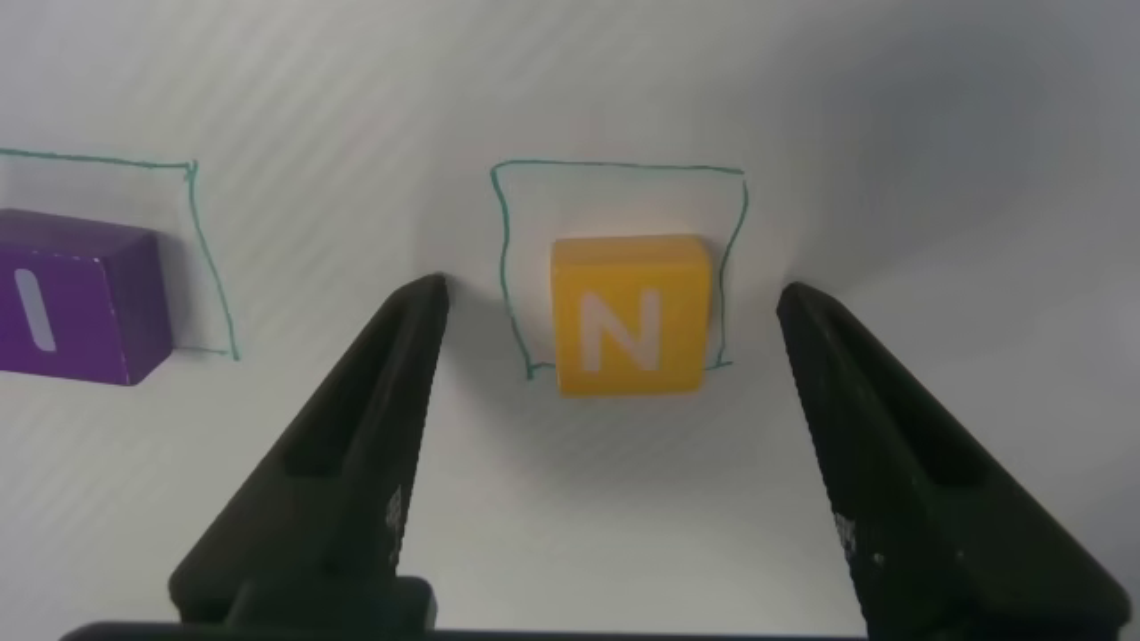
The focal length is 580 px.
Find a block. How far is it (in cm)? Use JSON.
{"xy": [84, 317], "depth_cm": 10.9}
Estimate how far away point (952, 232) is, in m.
0.119
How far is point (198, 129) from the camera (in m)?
0.107
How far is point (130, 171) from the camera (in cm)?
11.1
